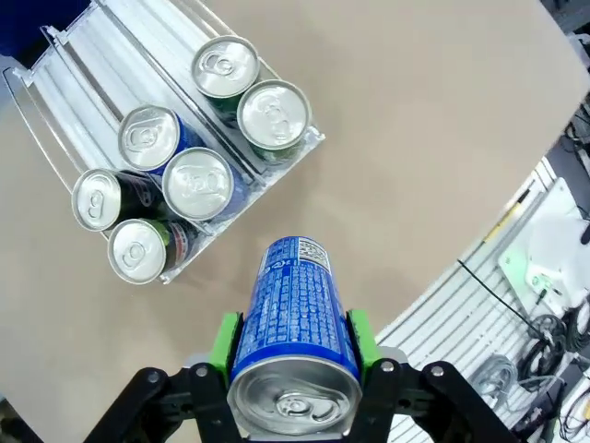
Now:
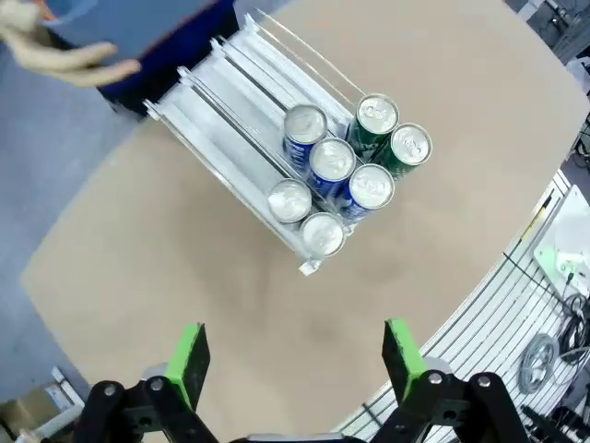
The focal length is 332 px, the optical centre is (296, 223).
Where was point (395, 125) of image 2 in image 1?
[251, 81]
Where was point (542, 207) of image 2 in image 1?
[517, 202]
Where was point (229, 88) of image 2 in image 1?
[98, 43]
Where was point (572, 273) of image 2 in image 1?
[545, 290]
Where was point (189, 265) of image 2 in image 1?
[49, 259]
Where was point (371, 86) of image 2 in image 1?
[274, 30]
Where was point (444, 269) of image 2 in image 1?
[358, 288]
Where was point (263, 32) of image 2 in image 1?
out of view
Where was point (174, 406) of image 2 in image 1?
on the gripper
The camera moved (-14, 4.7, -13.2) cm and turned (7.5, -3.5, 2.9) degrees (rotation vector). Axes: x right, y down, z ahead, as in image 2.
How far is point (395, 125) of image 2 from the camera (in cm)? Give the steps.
In image 1: (251, 81)
Lens distortion: too large to triangulate
Depth ≈ 36.8 cm
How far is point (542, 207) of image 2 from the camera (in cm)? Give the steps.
In image 1: (517, 202)
Lens distortion: too large to triangulate
Depth ≈ 64.4 cm
